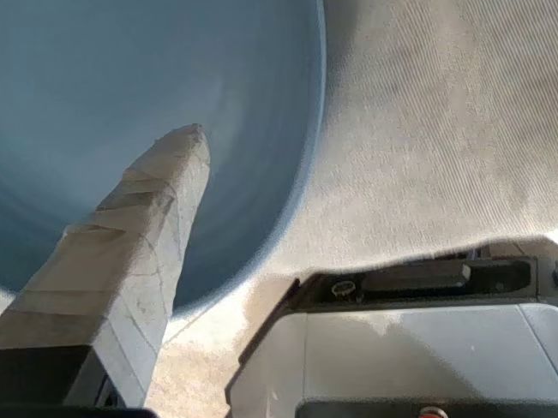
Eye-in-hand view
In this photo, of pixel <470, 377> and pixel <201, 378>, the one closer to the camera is pixel <470, 377>.
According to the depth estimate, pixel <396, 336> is forty-six centimetres from the camera.
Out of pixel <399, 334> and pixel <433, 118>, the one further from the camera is pixel <399, 334>.
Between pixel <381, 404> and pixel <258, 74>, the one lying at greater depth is pixel <381, 404>.
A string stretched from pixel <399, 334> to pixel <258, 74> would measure thirty-six centimetres.
